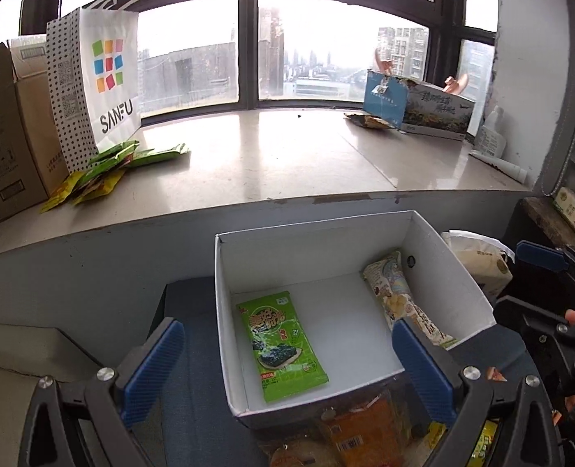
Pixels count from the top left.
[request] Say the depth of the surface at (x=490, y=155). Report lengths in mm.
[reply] 563 millimeters
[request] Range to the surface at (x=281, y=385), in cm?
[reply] 26.0 centimeters
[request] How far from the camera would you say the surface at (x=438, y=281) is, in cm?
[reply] 30.8 centimeters
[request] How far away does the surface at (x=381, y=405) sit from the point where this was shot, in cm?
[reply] 16.2 centimeters
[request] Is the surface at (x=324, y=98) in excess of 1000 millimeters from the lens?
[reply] no
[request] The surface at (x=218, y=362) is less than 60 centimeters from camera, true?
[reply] yes
